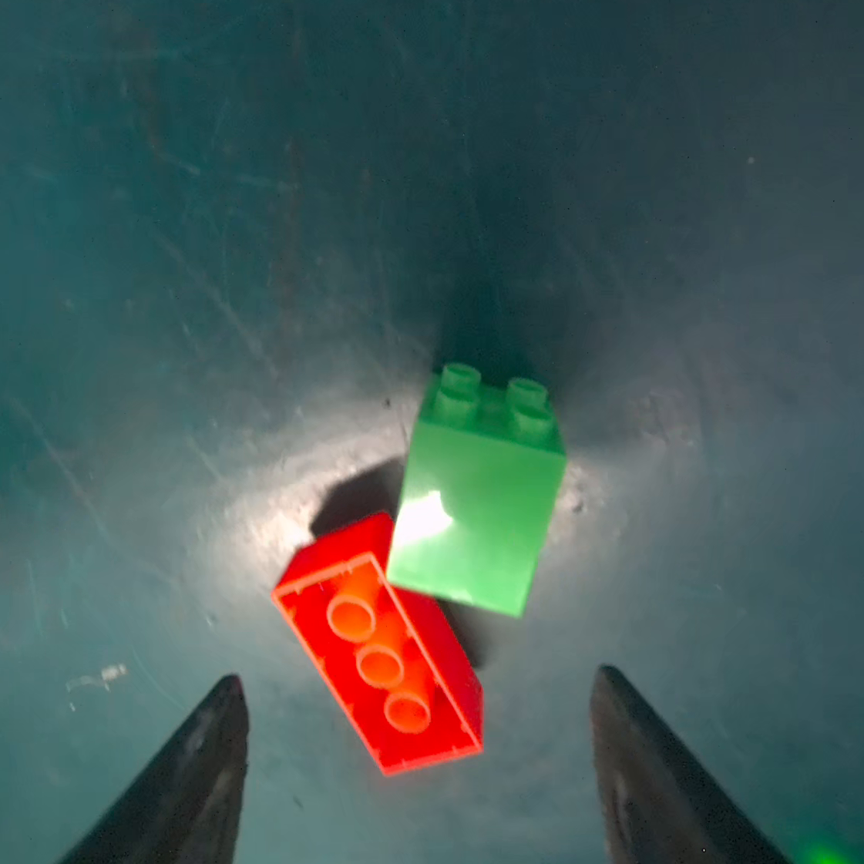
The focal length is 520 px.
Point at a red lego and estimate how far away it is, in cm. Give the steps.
Position in the image: (375, 635)
Opposite edges: (320, 538), (443, 761)
Size in pixels = sqrt((443 - 320)^2 + (761 - 538)^2) = 255 px
Actual size ≈ 6.8 cm
Depth = focal length * actual size / size in pixels = 520 * 6.8 / 255 = 13.9 cm
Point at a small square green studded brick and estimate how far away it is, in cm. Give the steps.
Position in the image: (483, 471)
Opposite edges: (405, 469), (553, 506)
Size in pixels = sqrt((553 - 405)^2 + (506 - 469)^2) = 153 px
Actual size ≈ 3.2 cm
Depth = focal length * actual size / size in pixels = 520 * 3.2 / 153 = 10.9 cm
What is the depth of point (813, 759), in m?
0.155
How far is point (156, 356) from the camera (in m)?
0.144
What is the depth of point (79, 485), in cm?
16.2
